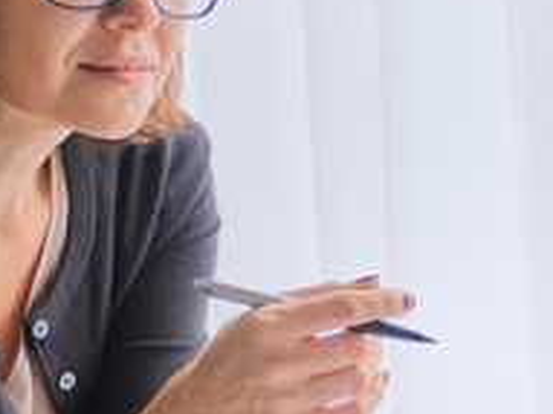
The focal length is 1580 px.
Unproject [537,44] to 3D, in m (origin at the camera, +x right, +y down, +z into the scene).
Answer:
(0.26, -0.16, 1.54)

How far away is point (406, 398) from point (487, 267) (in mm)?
175

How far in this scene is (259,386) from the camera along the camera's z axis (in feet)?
3.63

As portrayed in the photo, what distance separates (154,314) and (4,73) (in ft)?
0.98

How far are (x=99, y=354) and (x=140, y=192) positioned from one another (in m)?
0.15

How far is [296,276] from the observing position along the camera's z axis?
5.97 ft

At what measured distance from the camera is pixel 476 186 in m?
1.65

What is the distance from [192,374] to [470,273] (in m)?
0.56

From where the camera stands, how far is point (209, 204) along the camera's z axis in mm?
1544

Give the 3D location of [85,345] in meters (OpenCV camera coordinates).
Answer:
(-0.17, 0.12, 1.43)

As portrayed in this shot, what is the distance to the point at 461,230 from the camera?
1657 millimetres

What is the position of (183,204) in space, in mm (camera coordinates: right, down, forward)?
(-87, -3, 1510)

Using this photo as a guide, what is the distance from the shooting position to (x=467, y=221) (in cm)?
165

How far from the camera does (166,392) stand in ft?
3.90

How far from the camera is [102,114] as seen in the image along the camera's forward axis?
1.26m

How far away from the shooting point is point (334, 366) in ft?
3.62
